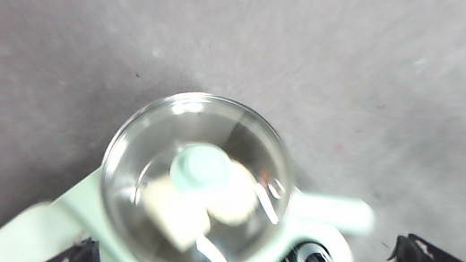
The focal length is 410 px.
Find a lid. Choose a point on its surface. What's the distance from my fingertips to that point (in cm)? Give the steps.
Where the fingertips would meet: at (253, 248), depth ≈ 12.3 cm
Lid: at (196, 173), depth ≈ 28.6 cm
Ahead = object depth − fingertip depth = 28.6 − 12.3 = 16.3 cm
Right of the fingertips ≈ -3.9 cm
Down from the fingertips ≈ -1.4 cm
Distance = √(ahead² + right² + down²) = √(16.3² + (-3.9)² + (-1.4)²) = 16.8 cm
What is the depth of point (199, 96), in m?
0.341
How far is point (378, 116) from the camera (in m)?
0.547
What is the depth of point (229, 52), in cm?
53.8
